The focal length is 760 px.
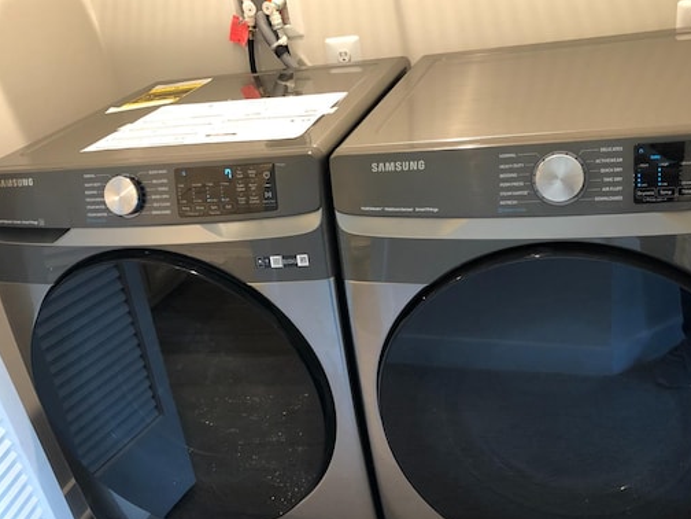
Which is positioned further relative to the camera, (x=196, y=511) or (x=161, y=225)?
(x=196, y=511)

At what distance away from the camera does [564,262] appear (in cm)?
93

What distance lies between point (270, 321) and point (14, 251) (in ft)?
1.44

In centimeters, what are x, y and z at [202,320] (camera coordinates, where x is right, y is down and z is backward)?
(-21, 9, -114)

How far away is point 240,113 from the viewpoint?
4.12ft

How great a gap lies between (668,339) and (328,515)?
63 cm

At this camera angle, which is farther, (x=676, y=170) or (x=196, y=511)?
(x=196, y=511)

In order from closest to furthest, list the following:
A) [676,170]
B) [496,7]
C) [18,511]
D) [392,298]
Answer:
[676,170], [392,298], [18,511], [496,7]

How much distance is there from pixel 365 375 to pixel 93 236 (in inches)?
17.6

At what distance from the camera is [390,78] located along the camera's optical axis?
139 centimetres

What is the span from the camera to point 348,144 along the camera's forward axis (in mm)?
1007

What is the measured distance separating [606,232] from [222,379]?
2.04 feet

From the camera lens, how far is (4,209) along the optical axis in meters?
1.18

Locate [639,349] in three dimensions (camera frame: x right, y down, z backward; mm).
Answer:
(364, 111, -942)

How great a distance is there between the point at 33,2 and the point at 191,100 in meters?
0.49

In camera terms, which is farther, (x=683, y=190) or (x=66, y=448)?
(x=66, y=448)

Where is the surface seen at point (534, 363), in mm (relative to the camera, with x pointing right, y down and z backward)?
(248, 136, -1000)

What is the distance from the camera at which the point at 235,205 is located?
3.43 ft

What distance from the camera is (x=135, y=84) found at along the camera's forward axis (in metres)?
1.83

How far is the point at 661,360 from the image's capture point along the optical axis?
940mm

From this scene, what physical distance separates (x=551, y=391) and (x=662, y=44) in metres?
0.62

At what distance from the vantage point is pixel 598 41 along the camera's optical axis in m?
1.36

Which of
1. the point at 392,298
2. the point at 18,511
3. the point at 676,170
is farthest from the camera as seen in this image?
the point at 18,511
